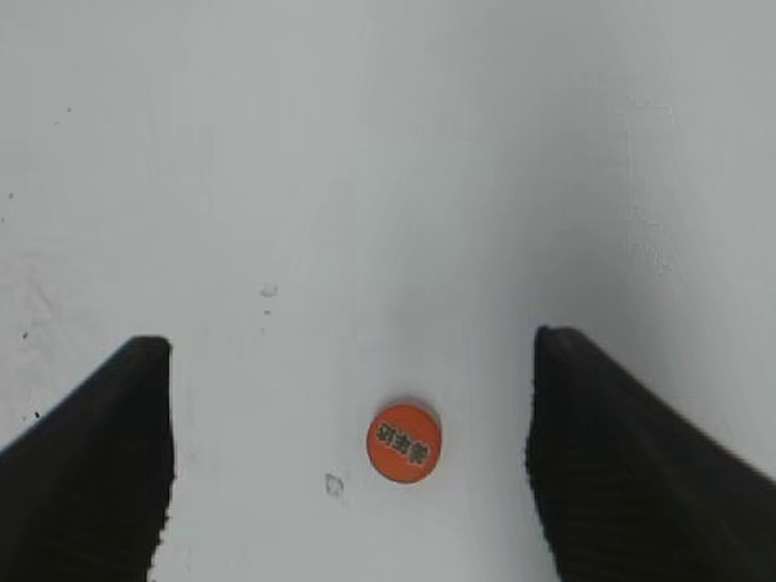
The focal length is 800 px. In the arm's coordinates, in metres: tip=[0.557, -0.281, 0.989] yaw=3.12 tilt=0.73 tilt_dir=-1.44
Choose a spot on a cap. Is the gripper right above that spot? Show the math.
Cap: pixel (405, 441)
Spot straight below the gripper: (414, 441)
Error right in the picture ≈ -0.003 m
Error up in the picture ≈ 0.000 m
Picture right, in the arm's axes = (cos(yaw), sin(yaw)) = (cos(3.12), sin(3.12)) = (-1.000, 0.022)
Picture up, in the arm's axes = (-sin(yaw), cos(yaw)) = (-0.022, -1.000)
Move = error right · picture right + error up · picture up = -0.003 · (-1.000, 0.022) + 0.000 · (-0.022, -1.000) = (0.003, 0.000) m
Goal = tip + move = (0.557, -0.281) + (0.003, 0.000) = (0.560, -0.281) m
Distance to move = √(0.003² + 0.000²) = 0.003 m
Lined up (within 0.02 m)? 0.003 < 0.02, so yes
